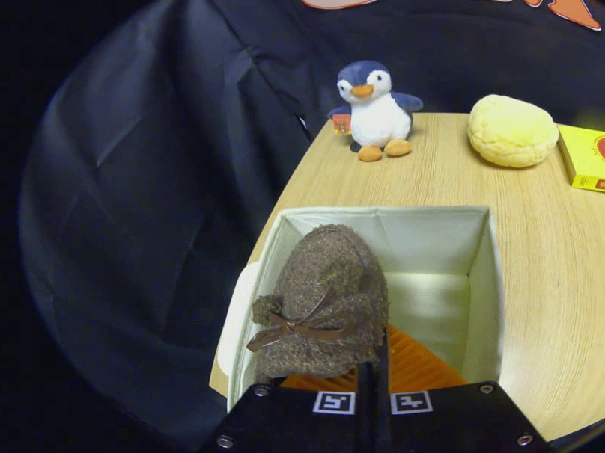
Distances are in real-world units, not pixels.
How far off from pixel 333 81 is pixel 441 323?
77.8 cm

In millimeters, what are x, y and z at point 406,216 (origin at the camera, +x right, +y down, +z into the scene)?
(83, -10, 184)

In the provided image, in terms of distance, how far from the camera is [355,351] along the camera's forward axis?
95mm

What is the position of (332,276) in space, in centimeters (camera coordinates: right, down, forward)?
(1.5, 3.0, 12.3)

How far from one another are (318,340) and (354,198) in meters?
0.37

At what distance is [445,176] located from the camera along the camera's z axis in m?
0.37

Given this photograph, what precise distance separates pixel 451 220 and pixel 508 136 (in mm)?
254

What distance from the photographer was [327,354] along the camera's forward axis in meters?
0.09

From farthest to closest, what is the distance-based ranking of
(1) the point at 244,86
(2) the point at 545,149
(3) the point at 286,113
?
(3) the point at 286,113, (1) the point at 244,86, (2) the point at 545,149

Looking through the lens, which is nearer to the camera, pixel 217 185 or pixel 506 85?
pixel 506 85

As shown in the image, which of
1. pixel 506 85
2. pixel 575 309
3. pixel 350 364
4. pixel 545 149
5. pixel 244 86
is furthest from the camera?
pixel 244 86

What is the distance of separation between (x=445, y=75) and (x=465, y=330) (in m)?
0.64

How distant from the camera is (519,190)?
27.8 cm

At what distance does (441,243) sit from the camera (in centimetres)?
20.1

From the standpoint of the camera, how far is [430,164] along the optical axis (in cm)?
39.5

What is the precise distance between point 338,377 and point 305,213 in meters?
0.17

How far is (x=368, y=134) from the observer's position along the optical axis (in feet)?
1.39

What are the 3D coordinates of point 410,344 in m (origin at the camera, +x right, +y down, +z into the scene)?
(0.050, 0.070, 0.102)

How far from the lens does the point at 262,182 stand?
862 mm

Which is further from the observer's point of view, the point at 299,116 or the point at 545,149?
the point at 299,116

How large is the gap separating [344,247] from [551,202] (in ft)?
1.23

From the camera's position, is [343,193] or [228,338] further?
[343,193]

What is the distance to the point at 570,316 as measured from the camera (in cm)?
14.6
